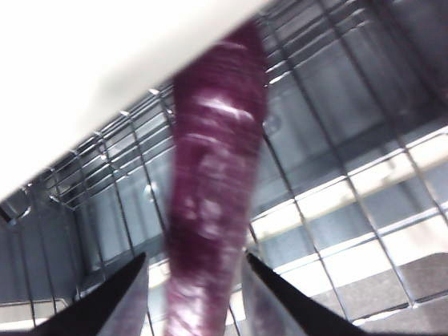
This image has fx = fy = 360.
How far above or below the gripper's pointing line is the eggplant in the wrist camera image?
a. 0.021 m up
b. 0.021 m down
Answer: a
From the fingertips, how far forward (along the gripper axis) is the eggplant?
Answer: 0.009 m.
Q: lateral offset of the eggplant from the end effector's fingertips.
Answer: 0.007 m to the right.
